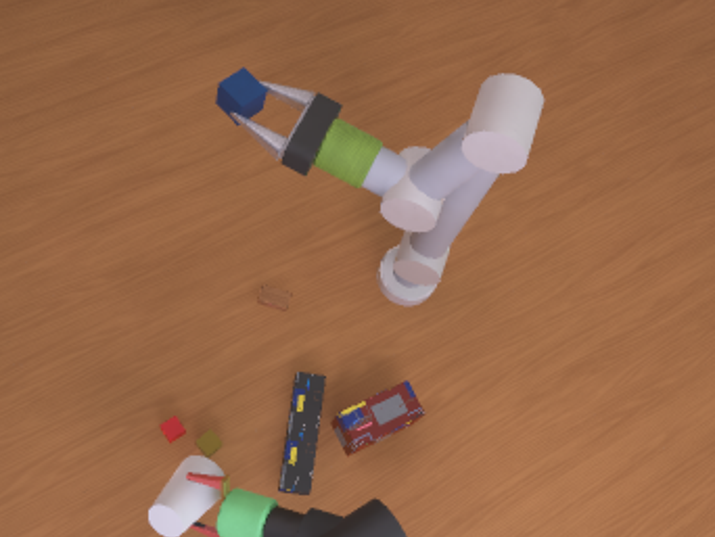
The block at x=241, y=95 to the surface at x=649, y=435, how far? Tell me briefly.
They're about 0.909 m apart.
The surface at x=471, y=203 to the box at x=377, y=418, how far? Tell me briefly.
They're about 0.372 m apart.
The surface at x=406, y=226 to the cup at x=185, y=498, how far? Tell me briefly.
They're about 0.463 m apart.
The surface at x=176, y=494 to the surface at x=509, y=166, how far? Tell me briefly.
They're about 0.560 m apart.
The surface at x=40, y=274 to the surface at x=293, y=481, how far? Tell me briefly.
They're about 0.525 m apart.
distance camera the surface at x=509, y=166
Tell me briefly.
The surface at x=509, y=166 sits about 0.978 m away.
Of the cup at x=185, y=498 and the box at x=377, y=418, which sits deeper in the scene? Tell me briefly.
Farther: the box
Which has the larger depth value, the block at x=241, y=95 or the surface at x=40, y=274? Tell me briefly.
It's the surface at x=40, y=274.
